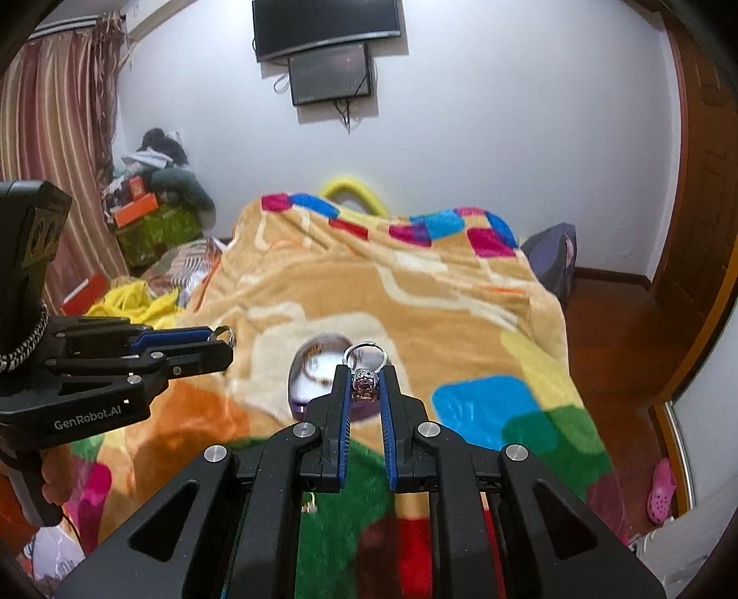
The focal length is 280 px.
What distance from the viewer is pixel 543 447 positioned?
19.1 cm

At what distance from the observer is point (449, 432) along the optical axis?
76mm

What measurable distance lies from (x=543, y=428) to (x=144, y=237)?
1.870 meters

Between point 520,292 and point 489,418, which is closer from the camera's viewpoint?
point 489,418

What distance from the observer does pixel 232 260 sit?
0.644 meters

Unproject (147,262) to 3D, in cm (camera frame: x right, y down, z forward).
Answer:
(-131.4, -26.5, 139.7)

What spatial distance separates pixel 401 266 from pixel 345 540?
52.6 centimetres

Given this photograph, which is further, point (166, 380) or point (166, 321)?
point (166, 321)

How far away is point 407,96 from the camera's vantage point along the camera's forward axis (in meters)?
1.074

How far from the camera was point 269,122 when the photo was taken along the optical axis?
1253mm

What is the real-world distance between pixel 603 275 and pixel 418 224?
1527 mm

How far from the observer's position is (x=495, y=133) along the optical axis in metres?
1.081

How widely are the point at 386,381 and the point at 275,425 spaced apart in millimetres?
180

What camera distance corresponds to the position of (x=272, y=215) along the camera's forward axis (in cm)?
69.3

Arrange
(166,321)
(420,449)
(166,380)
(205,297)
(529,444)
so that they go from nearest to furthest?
(420,449)
(166,380)
(529,444)
(166,321)
(205,297)

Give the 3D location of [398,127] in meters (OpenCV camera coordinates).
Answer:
(0.187, -0.859, 1.181)

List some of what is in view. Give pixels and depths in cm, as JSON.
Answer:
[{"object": "pinkish stone", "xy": [366, 384], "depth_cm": 11.8}]

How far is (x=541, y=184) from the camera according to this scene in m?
1.163
